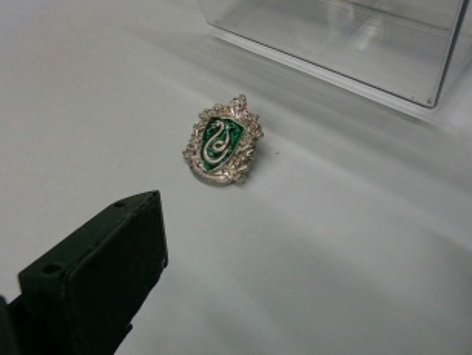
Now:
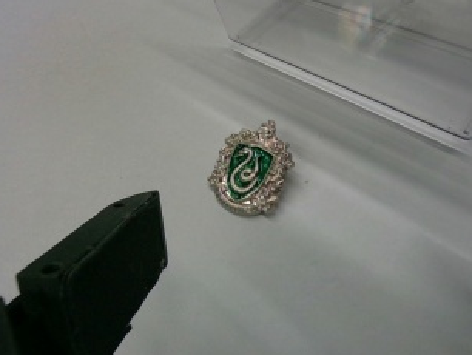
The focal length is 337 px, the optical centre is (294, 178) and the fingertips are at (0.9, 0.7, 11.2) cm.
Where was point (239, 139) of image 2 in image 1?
[212, 113]
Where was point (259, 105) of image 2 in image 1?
[234, 84]
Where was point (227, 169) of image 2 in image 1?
[200, 142]
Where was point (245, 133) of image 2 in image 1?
[217, 108]
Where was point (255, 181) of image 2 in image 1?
[226, 152]
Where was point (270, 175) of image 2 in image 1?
[241, 145]
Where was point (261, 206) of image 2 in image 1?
[232, 175]
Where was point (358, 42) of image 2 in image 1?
[330, 23]
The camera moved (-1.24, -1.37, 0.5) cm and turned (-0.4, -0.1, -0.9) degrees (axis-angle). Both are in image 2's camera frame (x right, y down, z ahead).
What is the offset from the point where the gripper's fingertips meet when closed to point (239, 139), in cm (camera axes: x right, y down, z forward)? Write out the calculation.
In image 1: (212, 113)
Lens distortion: small
With the camera's turn undone = (212, 113) rotated by (0.4, 0.1, 0.9) degrees = (214, 109)
Shift in y = 109 − 139 = -30 px
Pixels from centre = 109 − 178 = -69 px
Depth = (focal length × move down − pixels from centre × move ahead) / shift = (337 × (-1.37) − (-69) × 0.5) / (-30) = (-461.69 − (-34.5)) / (-30) = -427.19 / (-30) = 14.2 cm
Right of the camera = (x − centre x) × depth / focal length = (239 − 294) × 14.2 / 337 = -2.3 cm
Down from the camera = (y − centre y) × depth / focal length = (139 − 178) × 14.2 / 337 = -1.6 cm
Offset = (right, down, depth) − fingertips = (-2.3, -1.6, 14.2) − (0.9, 0.7, 11.2) = (-3.2, -2.3, 3.0) cm
Between the fingers? no
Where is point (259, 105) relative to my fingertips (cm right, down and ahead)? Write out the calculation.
In image 1: (234, 84)
Lens distortion: small
With the camera's turn undone = (234, 84) rotated by (0.4, 0.1, 0.9) degrees = (236, 81)
Shift in y = 81 − 105 = -24 px
Pixels from centre = 81 − 178 = -97 px
Depth = (focal length × move down − pixels from centre × move ahead) / shift = (337 × (-1.37) − (-97) × 0.5) / (-24) = (-461.69 − (-48.5)) / (-24) = -413.19 / (-24) = 17.2 cm
Right of the camera = (x − centre x) × depth / focal length = (259 − 294) × 17.2 / 337 = -1.8 cm
Down from the camera = (y − centre y) × depth / focal length = (105 − 178) × 17.2 / 337 = -3.7 cm
Offset = (right, down, depth) − fingertips = (-1.8, -3.7, 17.2) − (0.9, 0.7, 11.2) = (-2.7, -4.4, 6.0) cm
Between the fingers? no
